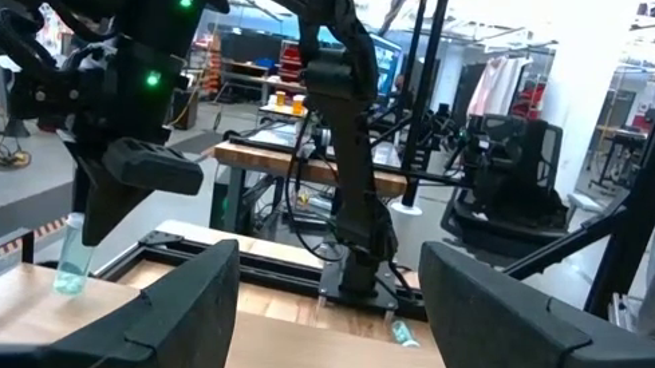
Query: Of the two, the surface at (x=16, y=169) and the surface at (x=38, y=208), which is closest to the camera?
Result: The surface at (x=38, y=208)
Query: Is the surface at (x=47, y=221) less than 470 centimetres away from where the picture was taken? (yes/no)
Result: Yes
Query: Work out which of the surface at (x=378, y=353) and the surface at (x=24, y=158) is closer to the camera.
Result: The surface at (x=378, y=353)
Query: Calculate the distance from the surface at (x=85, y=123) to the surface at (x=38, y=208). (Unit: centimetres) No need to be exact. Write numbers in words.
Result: Three hundred four centimetres
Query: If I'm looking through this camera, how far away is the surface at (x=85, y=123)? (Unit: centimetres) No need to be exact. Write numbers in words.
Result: Twenty-nine centimetres
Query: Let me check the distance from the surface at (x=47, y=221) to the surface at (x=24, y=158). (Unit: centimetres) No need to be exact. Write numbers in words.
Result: One hundred thirty-one centimetres
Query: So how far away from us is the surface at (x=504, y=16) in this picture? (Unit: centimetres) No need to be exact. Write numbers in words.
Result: Four hundred seventy-four centimetres
